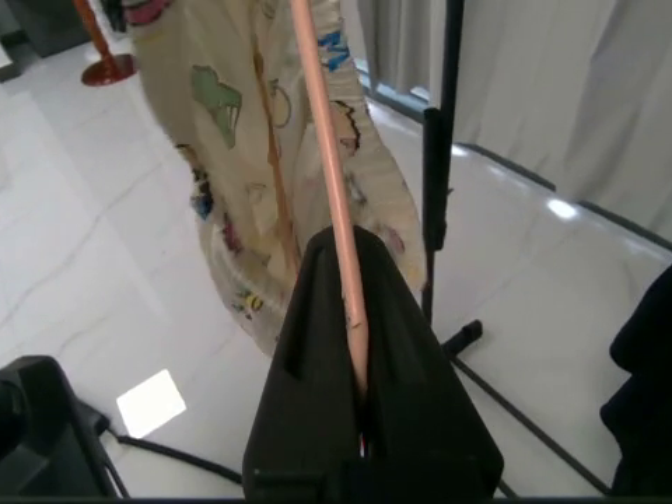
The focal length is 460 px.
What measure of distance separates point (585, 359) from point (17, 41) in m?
3.946

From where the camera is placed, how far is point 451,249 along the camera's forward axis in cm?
146.3

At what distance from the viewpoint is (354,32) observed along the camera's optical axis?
194.3 cm

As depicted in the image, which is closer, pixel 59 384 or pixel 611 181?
pixel 59 384

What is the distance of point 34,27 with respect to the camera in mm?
2881

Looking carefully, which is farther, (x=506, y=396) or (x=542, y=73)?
(x=542, y=73)

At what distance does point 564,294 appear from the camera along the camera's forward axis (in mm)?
1304

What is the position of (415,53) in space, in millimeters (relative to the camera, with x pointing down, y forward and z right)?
(-763, 1760, 302)

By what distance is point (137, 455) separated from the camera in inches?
43.31

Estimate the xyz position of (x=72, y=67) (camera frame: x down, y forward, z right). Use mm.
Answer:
(-1202, 2811, -1719)

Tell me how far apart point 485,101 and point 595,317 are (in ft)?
2.715

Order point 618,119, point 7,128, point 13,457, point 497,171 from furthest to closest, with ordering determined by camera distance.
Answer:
point 7,128 > point 497,171 > point 618,119 > point 13,457

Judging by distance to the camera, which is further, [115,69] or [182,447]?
[115,69]

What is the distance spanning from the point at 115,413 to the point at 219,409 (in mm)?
291

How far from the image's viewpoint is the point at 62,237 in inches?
66.20

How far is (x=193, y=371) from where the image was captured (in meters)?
1.249

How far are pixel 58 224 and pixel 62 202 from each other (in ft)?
0.471

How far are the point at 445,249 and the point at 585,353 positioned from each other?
480 millimetres

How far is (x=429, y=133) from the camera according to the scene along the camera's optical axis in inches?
27.37

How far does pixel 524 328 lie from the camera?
1.250m

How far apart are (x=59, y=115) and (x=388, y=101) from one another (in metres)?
1.788

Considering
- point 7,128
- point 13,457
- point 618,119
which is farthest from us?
point 7,128

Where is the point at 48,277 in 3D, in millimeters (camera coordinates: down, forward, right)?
(92, 1538, -1027)
